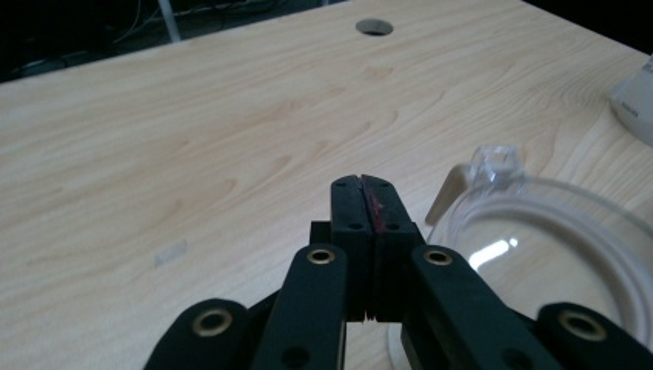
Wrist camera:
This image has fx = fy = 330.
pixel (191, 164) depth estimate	27 centimeters
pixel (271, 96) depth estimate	33 centimeters
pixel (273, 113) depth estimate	32 centimeters
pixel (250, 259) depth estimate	22 centimeters
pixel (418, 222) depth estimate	24 centimeters
